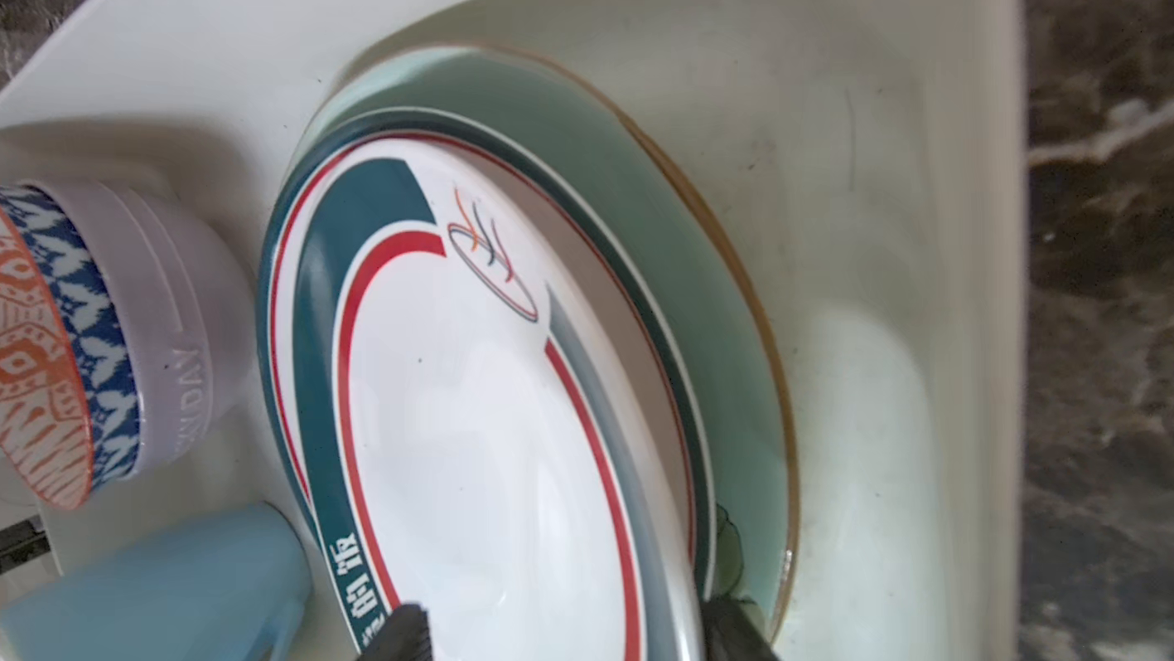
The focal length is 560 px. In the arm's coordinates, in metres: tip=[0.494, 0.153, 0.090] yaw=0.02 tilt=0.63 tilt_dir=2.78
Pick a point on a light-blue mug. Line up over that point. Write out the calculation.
Light-blue mug: at (120, 651)
Where the gripper would land: (611, 568)
Offset right in the picture ≈ -0.200 m
Offset up in the picture ≈ -0.100 m
Picture right, in the arm's axes = (cos(yaw), sin(yaw)) = (cos(0.02), sin(0.02)) = (1.000, 0.020)
Picture up, in the arm's axes = (-sin(yaw), cos(yaw)) = (-0.020, 1.000)
Move = offset right × picture right + offset up × picture up = -0.200 × (1.000, 0.020) + (-0.100) × (-0.020, 1.000) = (-0.198, -0.104) m
Goal = tip + move = (0.494, 0.153) + (-0.198, -0.104) = (0.296, 0.049) m
Distance to move = √((-0.198)² + (-0.104)²) = 0.224 m
Lined up already (within 0.02 m)? 0.224 ≥ 0.02, so no
